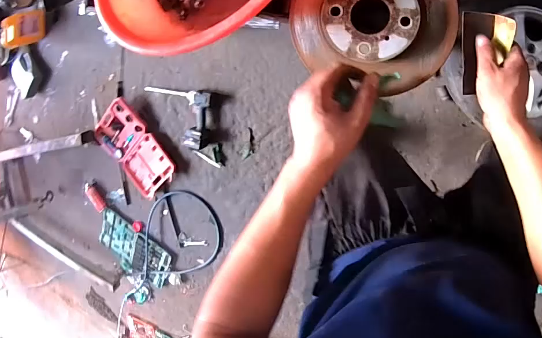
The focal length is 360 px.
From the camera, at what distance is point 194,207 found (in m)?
1.730

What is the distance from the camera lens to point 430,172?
128.8 centimetres

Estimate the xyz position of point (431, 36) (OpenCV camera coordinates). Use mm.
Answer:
(215, -198, 447)

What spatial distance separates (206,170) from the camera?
1.609m

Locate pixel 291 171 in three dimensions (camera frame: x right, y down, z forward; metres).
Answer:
(0.025, 0.003, 0.430)

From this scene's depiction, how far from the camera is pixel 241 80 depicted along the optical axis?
141.6 cm

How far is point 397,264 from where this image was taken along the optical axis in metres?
0.373

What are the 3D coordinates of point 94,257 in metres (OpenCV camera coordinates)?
(-1.258, 0.535, 2.179)

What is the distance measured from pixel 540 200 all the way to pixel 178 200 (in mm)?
1626

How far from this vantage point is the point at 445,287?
301 mm

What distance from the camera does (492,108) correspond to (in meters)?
0.365

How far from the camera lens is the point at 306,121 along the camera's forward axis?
1.365 ft

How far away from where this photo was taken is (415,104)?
124.5 centimetres
